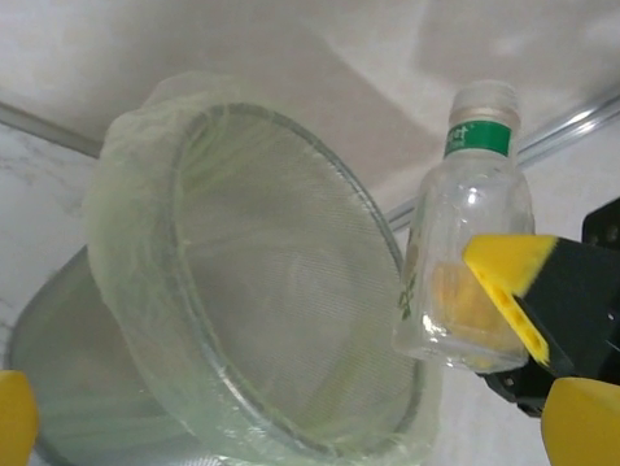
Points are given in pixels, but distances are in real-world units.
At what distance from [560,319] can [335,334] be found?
274mm

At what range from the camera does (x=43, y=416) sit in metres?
0.39

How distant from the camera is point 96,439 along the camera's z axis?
14.28 inches

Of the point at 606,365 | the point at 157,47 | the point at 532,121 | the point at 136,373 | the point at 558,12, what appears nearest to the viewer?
the point at 606,365

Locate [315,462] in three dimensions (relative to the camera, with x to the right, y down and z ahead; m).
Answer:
(0.003, 0.124, 0.272)

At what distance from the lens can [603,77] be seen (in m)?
0.73

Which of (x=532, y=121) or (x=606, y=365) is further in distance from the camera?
(x=532, y=121)

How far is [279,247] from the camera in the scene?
0.51 metres

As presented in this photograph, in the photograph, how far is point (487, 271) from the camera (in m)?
0.24

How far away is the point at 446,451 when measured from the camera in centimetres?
81.3

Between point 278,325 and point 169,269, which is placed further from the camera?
point 278,325

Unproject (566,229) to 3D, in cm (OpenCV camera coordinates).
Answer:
(38.6, -0.6, 78.4)

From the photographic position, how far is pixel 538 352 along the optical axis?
23.5 centimetres

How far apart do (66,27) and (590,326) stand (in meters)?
0.51

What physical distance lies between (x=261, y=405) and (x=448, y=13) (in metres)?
0.48

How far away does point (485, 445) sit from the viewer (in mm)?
778

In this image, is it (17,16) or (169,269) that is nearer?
(169,269)

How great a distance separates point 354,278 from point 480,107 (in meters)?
0.22

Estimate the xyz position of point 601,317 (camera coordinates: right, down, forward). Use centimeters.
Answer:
(12.8, 3.7, 22.7)

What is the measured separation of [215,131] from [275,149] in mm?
82

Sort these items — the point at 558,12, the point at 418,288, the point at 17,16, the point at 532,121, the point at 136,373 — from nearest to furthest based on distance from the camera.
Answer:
the point at 418,288, the point at 136,373, the point at 17,16, the point at 558,12, the point at 532,121

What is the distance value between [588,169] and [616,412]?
0.81 m

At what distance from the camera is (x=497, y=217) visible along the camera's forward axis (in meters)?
0.27
